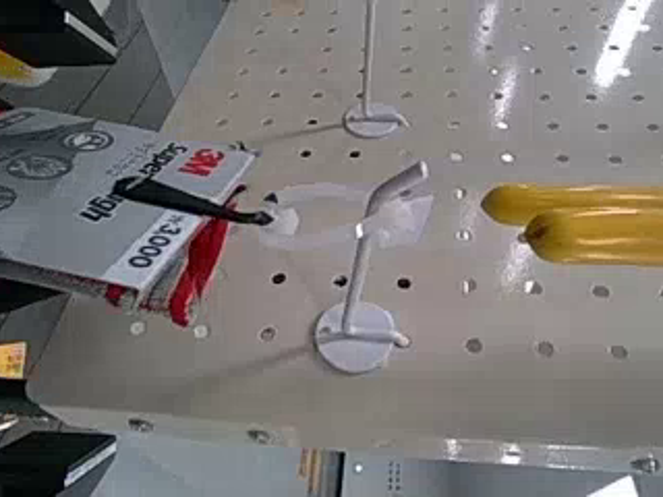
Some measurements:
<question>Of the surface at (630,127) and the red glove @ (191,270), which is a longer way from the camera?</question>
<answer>the surface at (630,127)</answer>
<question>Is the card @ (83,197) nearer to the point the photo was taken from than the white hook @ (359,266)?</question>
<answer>yep</answer>
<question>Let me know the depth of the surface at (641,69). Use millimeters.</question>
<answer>288 mm</answer>
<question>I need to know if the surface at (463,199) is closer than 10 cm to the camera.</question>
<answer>nope</answer>
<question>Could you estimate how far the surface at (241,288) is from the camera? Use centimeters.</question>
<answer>20.9 cm</answer>
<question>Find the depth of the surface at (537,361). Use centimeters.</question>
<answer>17.6 cm</answer>
